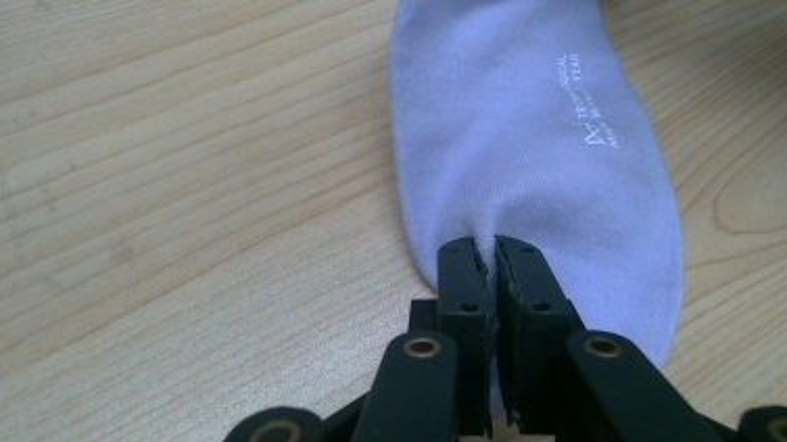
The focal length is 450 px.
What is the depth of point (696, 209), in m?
0.13
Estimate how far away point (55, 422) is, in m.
0.10
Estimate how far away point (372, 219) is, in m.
0.12
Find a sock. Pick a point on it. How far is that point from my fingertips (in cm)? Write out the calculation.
Where the fingertips would meet: pixel (477, 280), depth ≈ 11.4 cm
Sock: pixel (529, 157), depth ≈ 10.4 cm
Forward = object depth − fingertip depth = 10.4 − 11.4 = -1.0 cm
Right of the fingertips ≈ 1.1 cm
Down from the fingertips ≈ -2.9 cm
Total distance = √(forward² + right² + down²) = √((-1.0)² + 1.1² + (-2.9)²) = 3.3 cm
